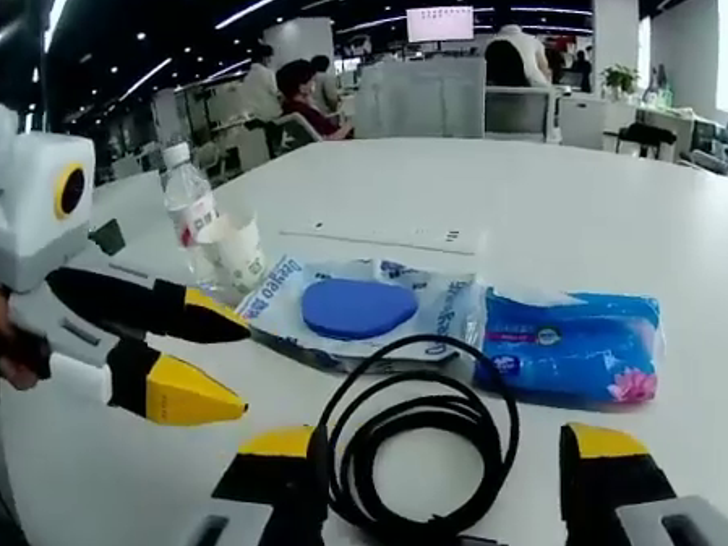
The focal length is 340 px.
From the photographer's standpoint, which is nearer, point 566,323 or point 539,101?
point 566,323

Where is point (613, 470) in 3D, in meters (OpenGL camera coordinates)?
(0.059, -0.051, -0.058)

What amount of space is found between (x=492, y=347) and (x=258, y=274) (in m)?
0.253

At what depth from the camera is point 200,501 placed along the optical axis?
17.9cm

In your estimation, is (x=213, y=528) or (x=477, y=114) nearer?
(x=213, y=528)

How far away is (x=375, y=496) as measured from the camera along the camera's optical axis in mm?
168

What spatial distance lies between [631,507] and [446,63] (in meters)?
1.245

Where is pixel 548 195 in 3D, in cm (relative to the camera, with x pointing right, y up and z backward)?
(29.5, 13.0, -48.9)

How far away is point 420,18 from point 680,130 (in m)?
2.630

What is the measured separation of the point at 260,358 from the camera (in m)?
0.291

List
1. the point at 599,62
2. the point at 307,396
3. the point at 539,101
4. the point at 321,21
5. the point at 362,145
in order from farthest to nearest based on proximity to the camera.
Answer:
the point at 321,21 → the point at 599,62 → the point at 539,101 → the point at 362,145 → the point at 307,396

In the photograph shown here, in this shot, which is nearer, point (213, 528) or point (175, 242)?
point (213, 528)

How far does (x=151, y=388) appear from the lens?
0.124 m

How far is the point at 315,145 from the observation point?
43.59 inches

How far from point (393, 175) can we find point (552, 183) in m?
0.307

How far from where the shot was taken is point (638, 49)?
8.703ft

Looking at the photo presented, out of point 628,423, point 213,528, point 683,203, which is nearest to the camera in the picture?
point 213,528

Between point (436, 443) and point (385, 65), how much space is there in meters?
1.279

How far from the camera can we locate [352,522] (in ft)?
0.506

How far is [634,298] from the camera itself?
19.0cm

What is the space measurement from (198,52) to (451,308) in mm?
6086

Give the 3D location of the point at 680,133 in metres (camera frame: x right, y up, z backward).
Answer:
(2.571, 1.237, -1.779)

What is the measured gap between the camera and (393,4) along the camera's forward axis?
13.710 feet
